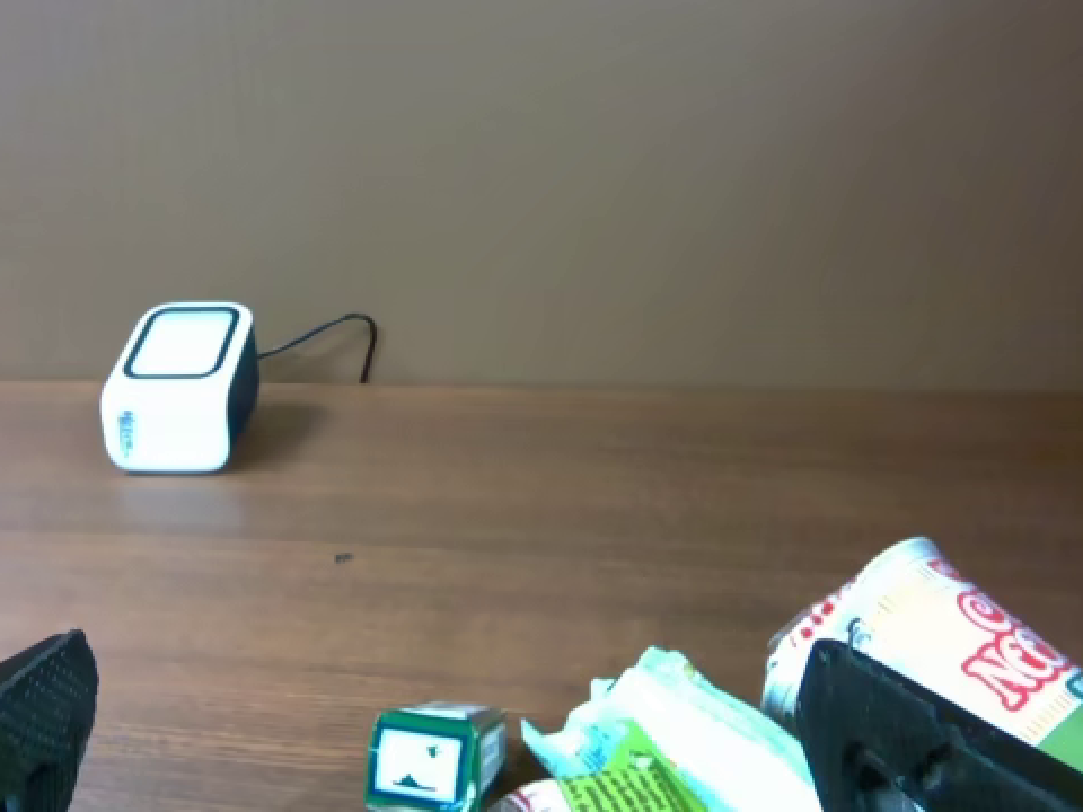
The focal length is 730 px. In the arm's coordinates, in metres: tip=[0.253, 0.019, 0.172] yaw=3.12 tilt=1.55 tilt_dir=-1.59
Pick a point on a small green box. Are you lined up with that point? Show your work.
Small green box: at (434, 756)
Where the gripper would land if lowered straight down: below the picture
Error right in the picture ≈ -0.007 m
Error up in the picture ≈ 0.073 m
Picture right, in the arm's axes = (cos(yaw), sin(yaw)) = (cos(3.12), sin(3.12)) = (-1.000, 0.022)
Picture up, in the arm's axes = (-sin(yaw), cos(yaw)) = (-0.022, -1.000)
Move = error right · picture right + error up · picture up = -0.007 · (-1.000, 0.022) + 0.073 · (-0.022, -1.000) = (0.005, -0.073) m
Goal = tip + move = (0.253, 0.019) + (0.005, -0.073) = (0.258, -0.054) m
Distance to move = √(0.005² + (-0.073)²) = 0.073 m
Lined up (within 0.02 m)? 0.073 ≥ 0.02, so no
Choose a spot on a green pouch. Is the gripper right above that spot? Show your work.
Green pouch: at (680, 734)
Where the gripper would land if lowered straight down: below the picture
Error right in the picture ≈ 0.079 m
Error up in the picture ≈ 0.113 m
Picture right, in the arm's axes = (cos(yaw), sin(yaw)) = (cos(3.12), sin(3.12)) = (-1.000, 0.022)
Picture up, in the arm's axes = (-sin(yaw), cos(yaw)) = (-0.022, -1.000)
Move = error right · picture right + error up · picture up = 0.079 · (-1.000, 0.022) + 0.113 · (-0.022, -1.000) = (-0.081, -0.111) m
Goal = tip + move = (0.253, 0.019) + (-0.081, -0.111) = (0.172, -0.092) m
Distance to move = √((-0.081)² + (-0.111)²) = 0.137 m
Lined up (within 0.02 m)? 0.137 ≥ 0.02, so no
